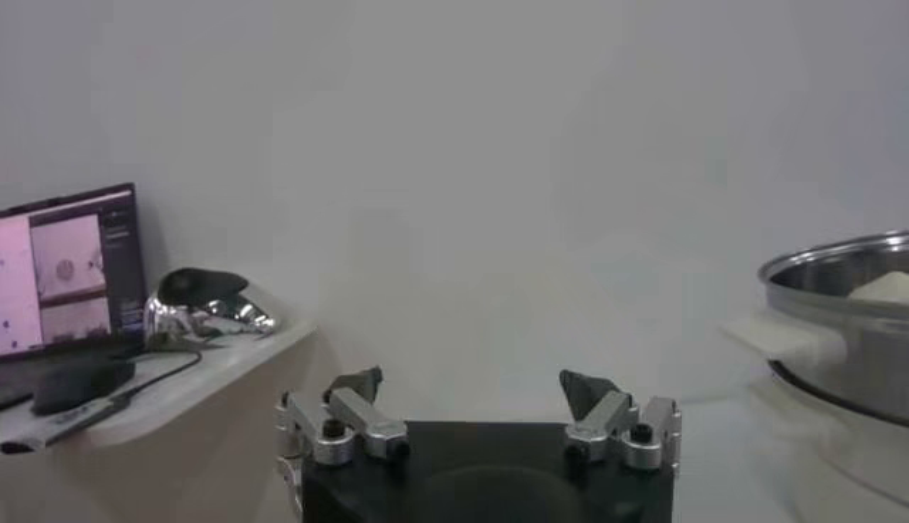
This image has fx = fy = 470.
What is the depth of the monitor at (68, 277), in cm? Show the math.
Actual size ≈ 24.9 cm
Opposite edges: (59, 197), (75, 340)
Size in the image = √((75 − 59)² + (340 − 197)²) = 144 px
Distance = focal length × actual size ÷ size in the image = 470 × 24.9 ÷ 144 = 81.3 cm
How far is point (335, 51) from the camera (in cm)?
71.4
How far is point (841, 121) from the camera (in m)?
0.605
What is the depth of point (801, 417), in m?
0.328
